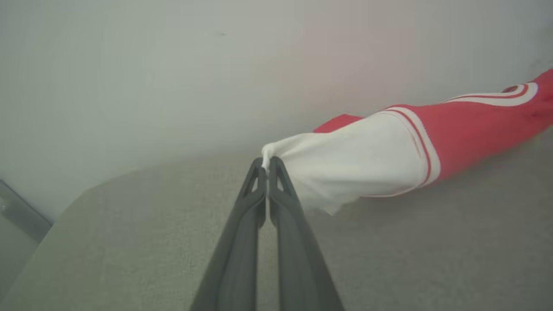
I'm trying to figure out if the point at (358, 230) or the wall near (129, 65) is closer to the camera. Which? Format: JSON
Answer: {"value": "point at (358, 230)"}
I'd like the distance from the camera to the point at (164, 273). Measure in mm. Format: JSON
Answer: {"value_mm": 206}
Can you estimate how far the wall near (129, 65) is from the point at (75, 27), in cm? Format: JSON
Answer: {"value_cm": 10.1}
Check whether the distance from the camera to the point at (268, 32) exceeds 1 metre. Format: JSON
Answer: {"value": false}
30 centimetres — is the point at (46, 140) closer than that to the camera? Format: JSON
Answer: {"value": false}
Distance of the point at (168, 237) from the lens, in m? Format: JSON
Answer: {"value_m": 0.239}
